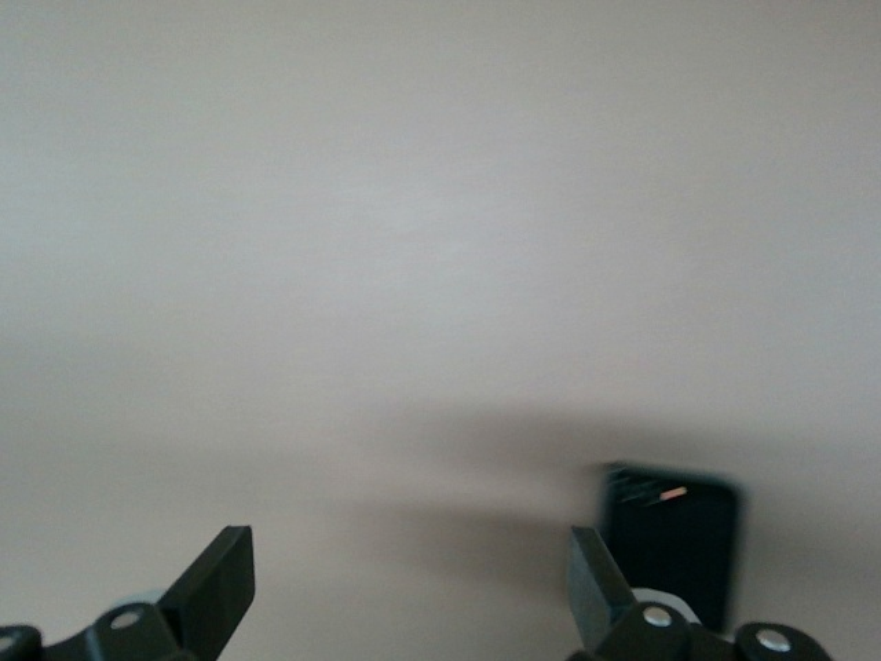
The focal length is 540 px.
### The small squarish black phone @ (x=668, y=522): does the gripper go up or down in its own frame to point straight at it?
Down.

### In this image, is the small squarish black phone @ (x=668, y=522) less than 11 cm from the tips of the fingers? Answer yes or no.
No.

